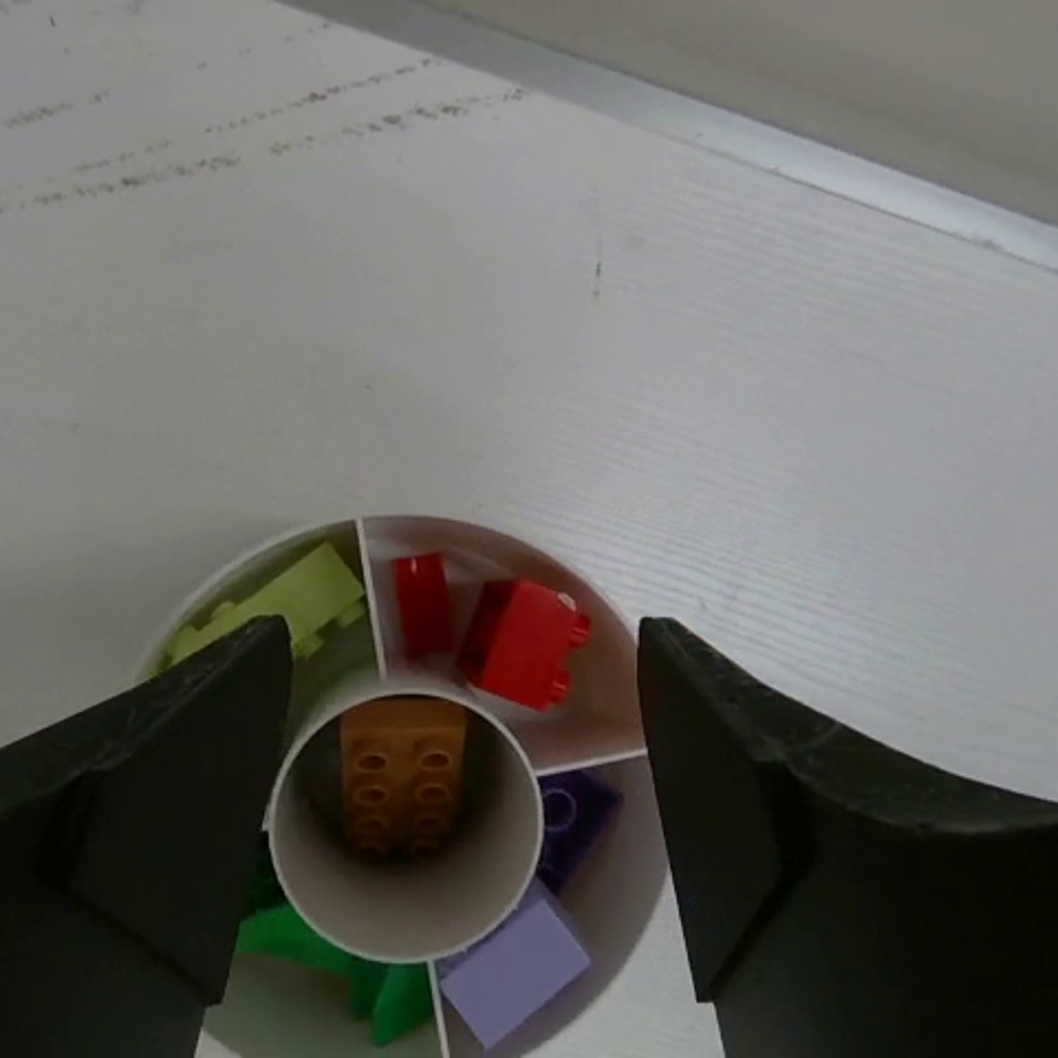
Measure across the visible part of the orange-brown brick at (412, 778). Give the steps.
True size ≈ 3.1 cm
Edges: (342, 778), (459, 778)
Size in pixels = 459 - 342 = 117 px
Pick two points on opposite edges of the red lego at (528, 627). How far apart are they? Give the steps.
True size ≈ 3.0 cm
Edges: (504, 698), (543, 588)
Size in pixels = √((543 - 504)² + (698 - 588)²) = 117 px
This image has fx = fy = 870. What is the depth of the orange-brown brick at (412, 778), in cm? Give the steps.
Depth = focal length · true size / size in pixels = 870 · 3.1 / 117 = 23.1 cm
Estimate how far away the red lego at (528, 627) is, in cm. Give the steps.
Depth = focal length · true size / size in pixels = 870 · 3.0 / 117 = 22.3 cm
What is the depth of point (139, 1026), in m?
0.090
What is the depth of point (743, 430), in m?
0.339
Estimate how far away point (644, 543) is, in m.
0.330
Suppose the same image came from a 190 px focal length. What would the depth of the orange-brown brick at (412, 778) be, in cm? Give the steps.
Depth = focal length · true size / size in pixels = 190 · 3.1 / 117 = 5.0 cm
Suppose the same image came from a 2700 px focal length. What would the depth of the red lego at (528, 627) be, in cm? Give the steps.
Depth = focal length · true size / size in pixels = 2700 · 3.0 / 117 = 69.2 cm
